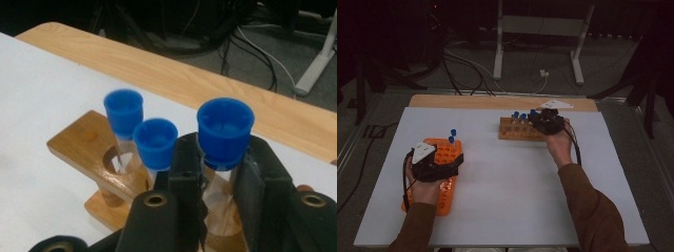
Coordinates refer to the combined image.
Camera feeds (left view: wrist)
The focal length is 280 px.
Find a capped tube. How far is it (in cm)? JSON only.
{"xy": [222, 163], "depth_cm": 7.4}
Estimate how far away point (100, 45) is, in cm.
44.7
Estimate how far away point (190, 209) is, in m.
0.07
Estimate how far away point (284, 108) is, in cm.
33.1
